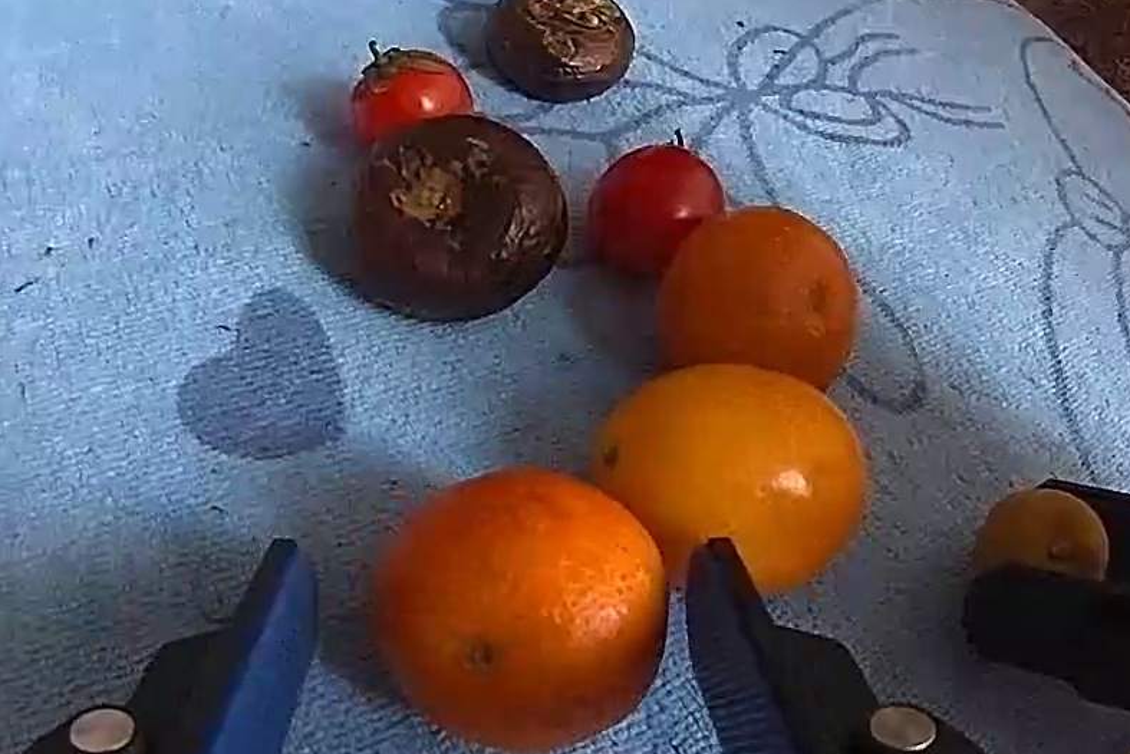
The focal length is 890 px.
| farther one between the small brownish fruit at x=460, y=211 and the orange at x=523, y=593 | the small brownish fruit |
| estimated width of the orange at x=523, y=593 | 3.7cm |
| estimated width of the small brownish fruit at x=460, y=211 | 4.0cm |
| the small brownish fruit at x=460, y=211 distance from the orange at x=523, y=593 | 8.0cm |
